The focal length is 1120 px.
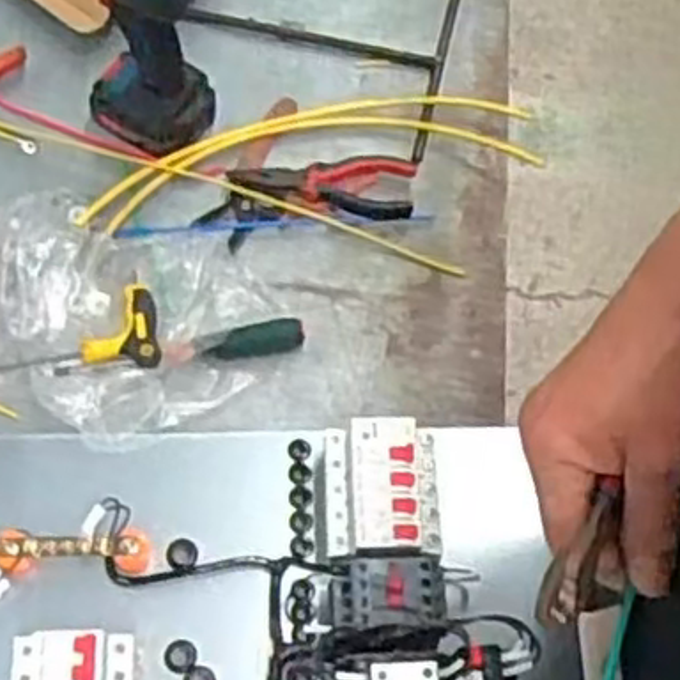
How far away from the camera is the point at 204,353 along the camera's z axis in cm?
82.8

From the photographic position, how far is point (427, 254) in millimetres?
893

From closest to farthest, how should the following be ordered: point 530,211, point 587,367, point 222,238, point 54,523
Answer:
point 587,367 < point 54,523 < point 222,238 < point 530,211

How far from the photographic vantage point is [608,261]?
61.46 inches

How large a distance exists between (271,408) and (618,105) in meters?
1.059

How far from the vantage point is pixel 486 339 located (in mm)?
869

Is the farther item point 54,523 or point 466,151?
point 466,151

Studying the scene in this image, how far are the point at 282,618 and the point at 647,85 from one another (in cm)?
122.6

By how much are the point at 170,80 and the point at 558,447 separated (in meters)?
0.528

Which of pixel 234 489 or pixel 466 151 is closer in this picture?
pixel 234 489

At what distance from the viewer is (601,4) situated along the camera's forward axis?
1.758 metres

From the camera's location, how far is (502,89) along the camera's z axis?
983 millimetres

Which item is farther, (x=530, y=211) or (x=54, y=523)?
(x=530, y=211)

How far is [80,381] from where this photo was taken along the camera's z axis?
0.812m

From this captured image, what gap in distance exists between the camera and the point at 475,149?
36.69 inches

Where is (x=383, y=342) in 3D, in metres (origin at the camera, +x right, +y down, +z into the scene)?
(0.033, 0.002, 0.866)

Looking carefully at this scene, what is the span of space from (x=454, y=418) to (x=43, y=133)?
40.2 centimetres

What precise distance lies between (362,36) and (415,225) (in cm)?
18.6

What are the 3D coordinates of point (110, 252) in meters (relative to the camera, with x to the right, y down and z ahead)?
(-0.179, -0.068, 0.866)

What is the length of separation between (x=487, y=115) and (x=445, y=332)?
7.69 inches

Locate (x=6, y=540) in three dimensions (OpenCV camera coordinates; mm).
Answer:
(-226, 136, 746)

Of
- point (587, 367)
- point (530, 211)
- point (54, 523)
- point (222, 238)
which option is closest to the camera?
point (587, 367)

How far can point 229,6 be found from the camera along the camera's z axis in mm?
974
